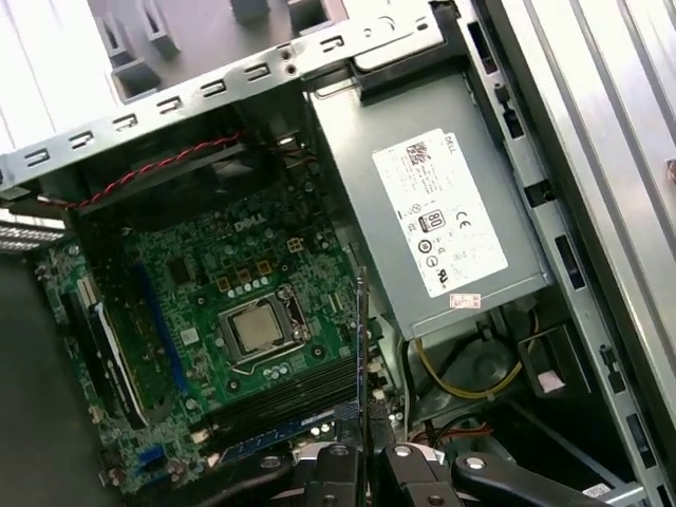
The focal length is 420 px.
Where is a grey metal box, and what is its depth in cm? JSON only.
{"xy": [357, 129], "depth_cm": 21.0}
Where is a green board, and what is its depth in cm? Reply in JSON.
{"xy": [261, 245], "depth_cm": 34.9}
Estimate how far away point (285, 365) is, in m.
0.35
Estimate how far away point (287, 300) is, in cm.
34.4
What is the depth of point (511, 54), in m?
0.20
